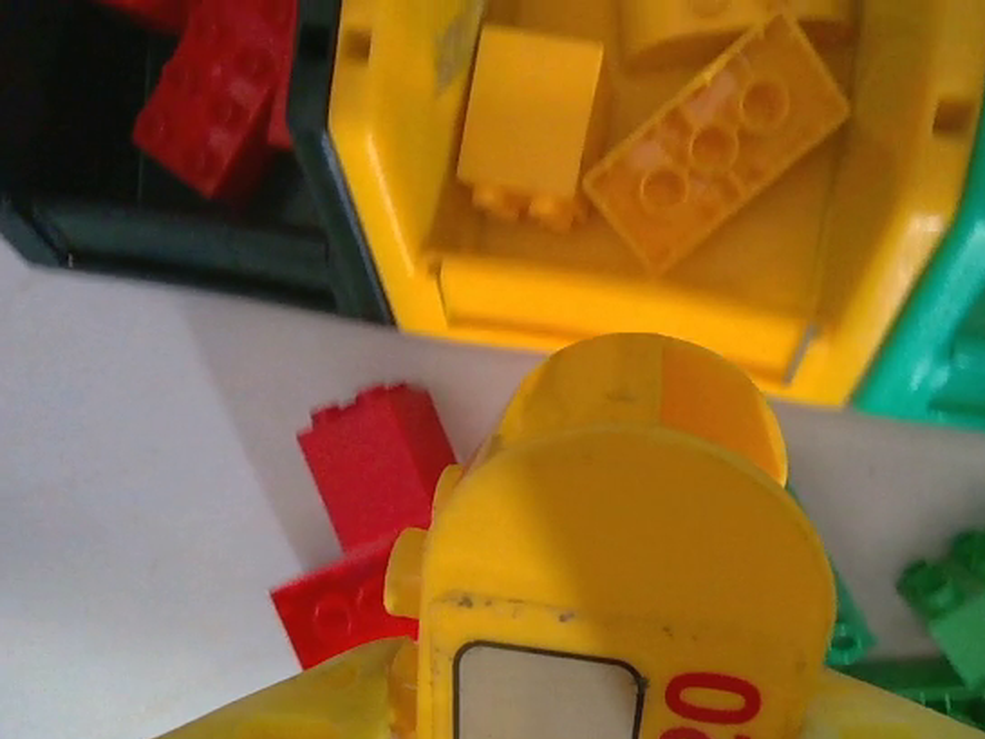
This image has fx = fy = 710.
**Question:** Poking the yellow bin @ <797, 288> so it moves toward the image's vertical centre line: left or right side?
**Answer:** Right.

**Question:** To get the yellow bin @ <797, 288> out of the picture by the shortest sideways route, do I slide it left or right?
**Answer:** Right.

